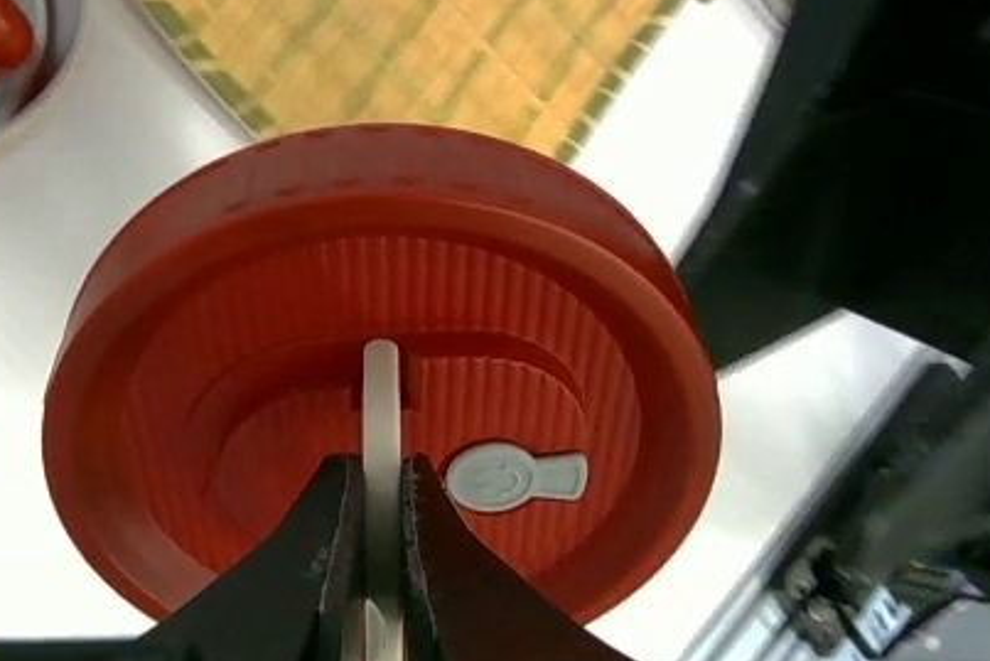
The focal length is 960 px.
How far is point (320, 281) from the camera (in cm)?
13.9
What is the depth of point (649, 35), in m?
0.46
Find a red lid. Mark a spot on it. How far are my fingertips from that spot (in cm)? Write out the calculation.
Where the fingertips would meet: at (377, 479), depth ≈ 14.9 cm
Red lid: at (202, 389), depth ≈ 14.8 cm
Ahead = object depth - fingertip depth = 14.8 - 14.9 = -0.1 cm
Right of the fingertips ≈ -2.7 cm
Down from the fingertips ≈ -1.4 cm
Distance = sqrt(ahead^2 + right^2 + down^2) = sqrt((-0.1)^2 + (-2.7)^2 + (-1.4)^2) = 3.0 cm
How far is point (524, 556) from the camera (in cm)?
17.0
